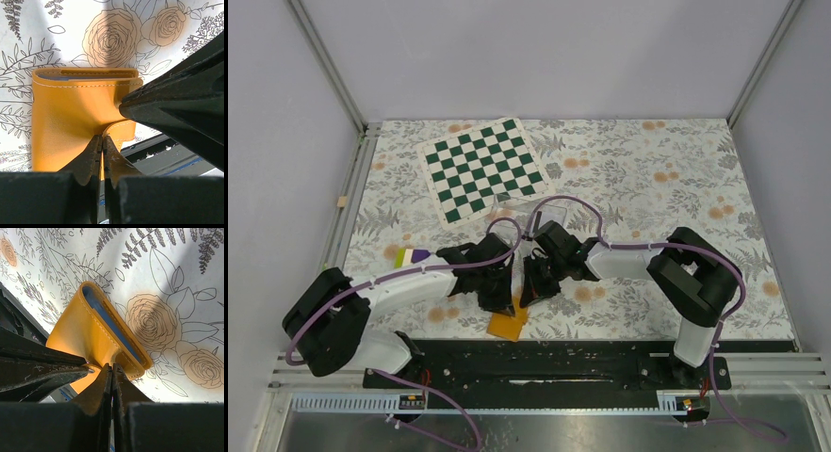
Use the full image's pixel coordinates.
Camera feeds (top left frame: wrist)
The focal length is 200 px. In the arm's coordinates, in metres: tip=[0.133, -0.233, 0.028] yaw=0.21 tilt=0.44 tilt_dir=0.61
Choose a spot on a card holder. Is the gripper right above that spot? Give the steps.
Card holder: at (64, 112)
Spot straight below the gripper: (91, 121)
Gap right in the picture ≈ -0.023 m
Gap up in the picture ≈ 0.030 m
Picture right, in the arm's axes = (cos(yaw), sin(yaw)) = (cos(0.21), sin(0.21)) = (0.978, 0.208)
Picture up, in the arm's axes = (-sin(yaw), cos(yaw)) = (-0.208, 0.978)
Move = gap right · picture right + gap up · picture up = -0.023 · (0.978, 0.208) + 0.030 · (-0.208, 0.978) = (-0.029, 0.025) m
Goal = tip + move = (0.133, -0.233) + (-0.029, 0.025) = (0.104, -0.208) m
Length of the move = √((-0.029)² + 0.025²) = 0.038 m
Lined up (within 0.02 m)? 0.038 ≥ 0.02, so no
